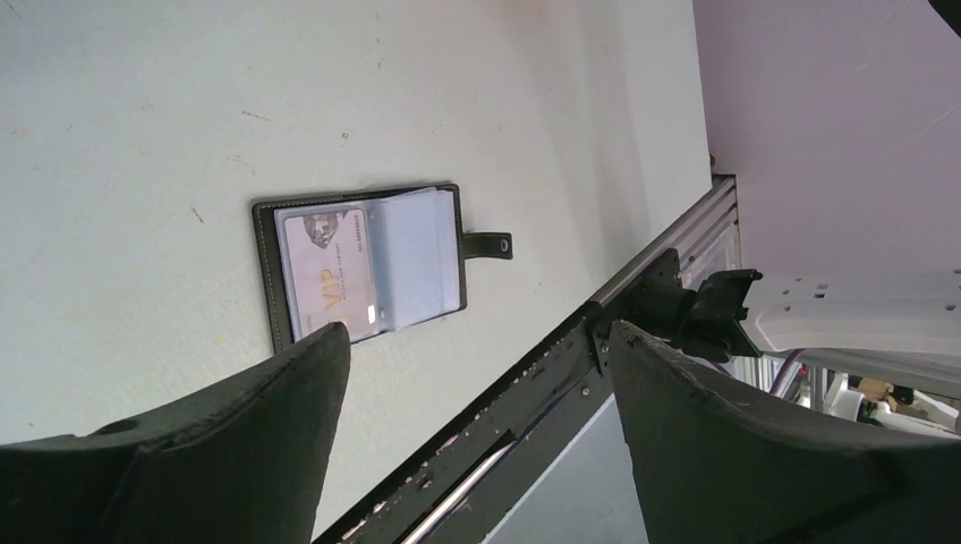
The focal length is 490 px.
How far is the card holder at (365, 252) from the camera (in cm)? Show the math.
Actual size: about 18.6 cm
Edge pixels: (263, 276), (512, 246)
Size in the image = sqrt((512 - 263)^2 + (276 - 246)^2) = 251 px
Distance from the camera = focal length * actual size / size in the image = 490 * 18.6 / 251 = 36.3 cm
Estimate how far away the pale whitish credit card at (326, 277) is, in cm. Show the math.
Actual size: about 5.1 cm
Edge pixels: (294, 282), (370, 272)
Size in the image = sqrt((370 - 294)^2 + (282 - 272)^2) = 77 px
Distance from the camera = focal length * actual size / size in the image = 490 * 5.1 / 77 = 32.5 cm
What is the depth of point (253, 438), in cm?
8.7
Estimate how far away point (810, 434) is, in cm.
6.4
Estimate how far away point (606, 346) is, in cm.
55.1
